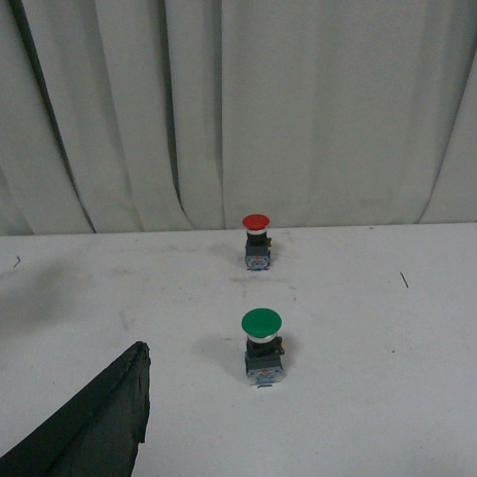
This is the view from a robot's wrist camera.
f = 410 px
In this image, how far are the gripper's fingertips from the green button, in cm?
29.5 cm.

